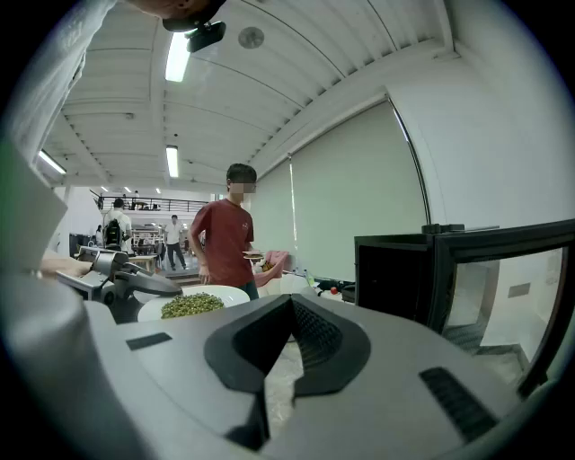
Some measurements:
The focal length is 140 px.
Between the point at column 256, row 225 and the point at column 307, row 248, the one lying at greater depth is the point at column 256, row 225.
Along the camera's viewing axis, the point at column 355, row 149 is one hundred thirty-one centimetres out.
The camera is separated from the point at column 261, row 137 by two hundred eleven centimetres.
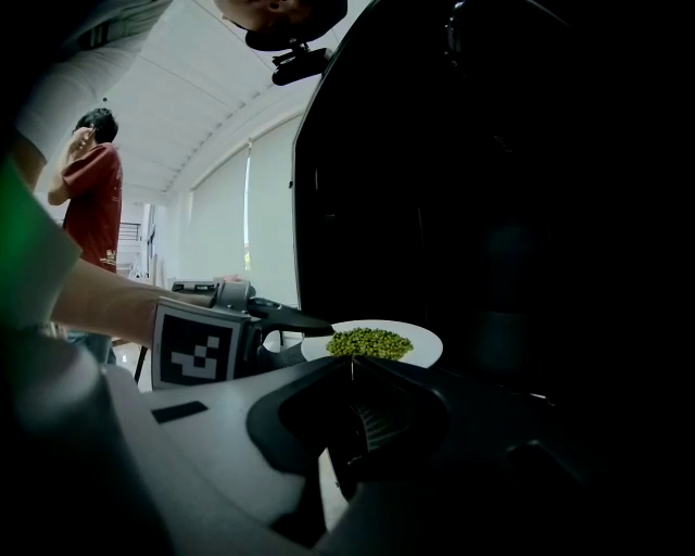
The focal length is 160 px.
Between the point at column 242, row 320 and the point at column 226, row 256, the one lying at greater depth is the point at column 226, row 256.
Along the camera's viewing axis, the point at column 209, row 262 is one hundred eighty-one centimetres out.
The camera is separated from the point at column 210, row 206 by one hundred seventy-seven centimetres.
